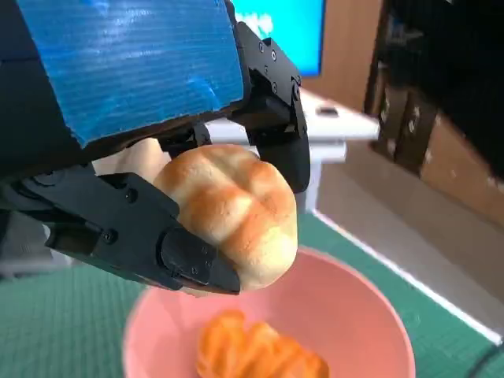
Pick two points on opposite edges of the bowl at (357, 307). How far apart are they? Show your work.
Actual span ≈ 20.4 cm
Edges: (131, 312), (395, 312)
Span in pixels = 395 − 131 = 264 px
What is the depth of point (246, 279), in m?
0.133
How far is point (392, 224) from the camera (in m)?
1.962
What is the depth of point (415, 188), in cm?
250.0
